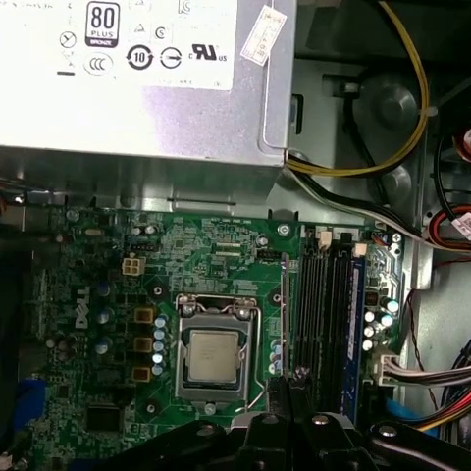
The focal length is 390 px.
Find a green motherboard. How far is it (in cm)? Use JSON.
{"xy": [157, 308], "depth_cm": 24.4}
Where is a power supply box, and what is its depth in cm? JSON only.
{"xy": [152, 98], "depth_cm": 10.3}
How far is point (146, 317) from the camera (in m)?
0.239
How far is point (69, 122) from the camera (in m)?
0.103
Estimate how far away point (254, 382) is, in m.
0.246
